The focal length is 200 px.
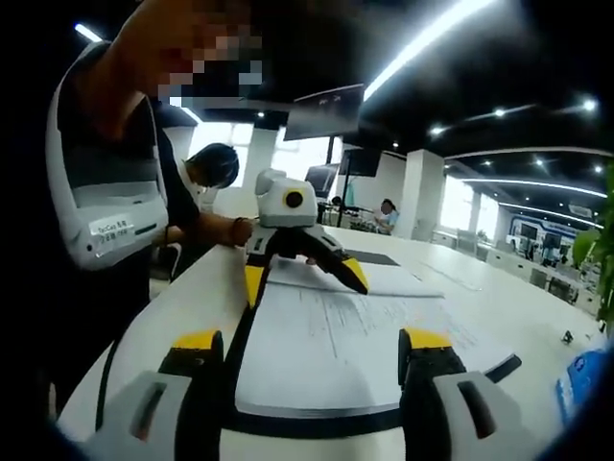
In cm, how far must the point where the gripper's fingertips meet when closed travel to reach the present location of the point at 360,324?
9.2

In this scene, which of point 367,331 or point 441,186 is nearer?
point 367,331

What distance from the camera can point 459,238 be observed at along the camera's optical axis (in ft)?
8.585

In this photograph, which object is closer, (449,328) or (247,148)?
(449,328)

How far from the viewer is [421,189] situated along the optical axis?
13.108 feet

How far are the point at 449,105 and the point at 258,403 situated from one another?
12.580 feet

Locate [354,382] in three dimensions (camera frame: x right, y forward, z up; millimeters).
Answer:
(32, 120, -107)

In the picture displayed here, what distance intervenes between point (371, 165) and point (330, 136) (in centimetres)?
113.0

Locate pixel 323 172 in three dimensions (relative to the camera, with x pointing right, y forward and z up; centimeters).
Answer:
(8.0, 123.9, 41.3)

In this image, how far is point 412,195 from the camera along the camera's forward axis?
166.49 inches

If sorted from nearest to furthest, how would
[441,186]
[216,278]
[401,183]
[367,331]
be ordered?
[367,331] < [216,278] < [441,186] < [401,183]

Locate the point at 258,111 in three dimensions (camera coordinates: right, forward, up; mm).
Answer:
(-1177, 3815, 2821)

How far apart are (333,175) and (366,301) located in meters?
1.001

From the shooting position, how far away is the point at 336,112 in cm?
102.9

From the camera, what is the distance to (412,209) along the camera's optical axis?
4.180 meters

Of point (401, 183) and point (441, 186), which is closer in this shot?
point (441, 186)

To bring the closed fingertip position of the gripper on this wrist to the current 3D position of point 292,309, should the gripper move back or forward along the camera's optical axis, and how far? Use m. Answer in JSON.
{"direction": "forward", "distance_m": 0.083}

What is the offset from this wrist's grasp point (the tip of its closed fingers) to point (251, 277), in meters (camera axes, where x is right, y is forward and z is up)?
(-0.076, 0.085, 0.012)

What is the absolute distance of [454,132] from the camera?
2856 millimetres

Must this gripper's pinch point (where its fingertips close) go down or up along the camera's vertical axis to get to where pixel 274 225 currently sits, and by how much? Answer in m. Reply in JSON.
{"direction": "up", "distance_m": 0.073}

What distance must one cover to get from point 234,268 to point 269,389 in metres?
0.235

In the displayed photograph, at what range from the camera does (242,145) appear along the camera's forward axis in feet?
14.680

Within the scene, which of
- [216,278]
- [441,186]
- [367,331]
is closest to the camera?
[367,331]

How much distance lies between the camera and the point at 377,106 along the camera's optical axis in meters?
3.025

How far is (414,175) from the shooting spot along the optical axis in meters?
4.153

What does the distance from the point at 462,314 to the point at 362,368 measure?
228 millimetres

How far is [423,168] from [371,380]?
4874 millimetres
